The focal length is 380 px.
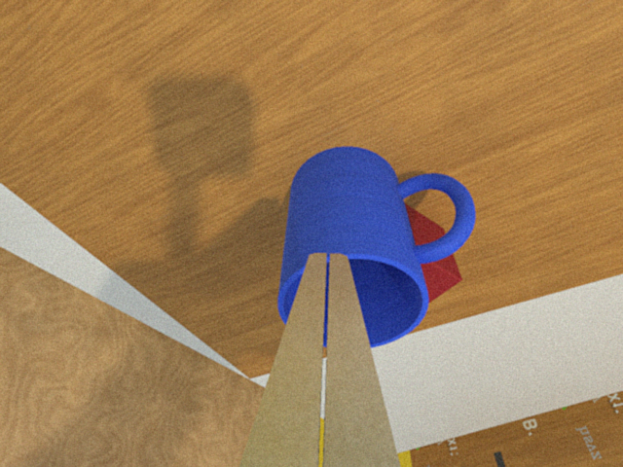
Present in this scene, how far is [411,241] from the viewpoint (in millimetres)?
206

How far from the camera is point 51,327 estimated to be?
1.788ft

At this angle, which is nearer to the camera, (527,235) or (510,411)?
(527,235)

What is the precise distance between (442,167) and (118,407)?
0.561 metres

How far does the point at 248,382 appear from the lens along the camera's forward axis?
76.8 centimetres

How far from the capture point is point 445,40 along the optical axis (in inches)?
8.30

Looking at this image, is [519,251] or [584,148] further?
[519,251]

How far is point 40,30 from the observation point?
0.699ft

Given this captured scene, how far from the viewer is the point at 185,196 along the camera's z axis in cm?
28.4

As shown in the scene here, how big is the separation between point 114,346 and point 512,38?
0.638 m

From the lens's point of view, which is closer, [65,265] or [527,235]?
[527,235]

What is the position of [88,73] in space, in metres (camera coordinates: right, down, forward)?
(-0.132, -0.095, 0.227)

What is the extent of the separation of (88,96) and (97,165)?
50 mm

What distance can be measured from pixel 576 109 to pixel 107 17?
27.6cm

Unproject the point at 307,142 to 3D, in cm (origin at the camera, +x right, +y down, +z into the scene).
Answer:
(-0.3, -6.0, 25.3)

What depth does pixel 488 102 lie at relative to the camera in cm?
23.3

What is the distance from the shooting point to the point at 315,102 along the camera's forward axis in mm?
235
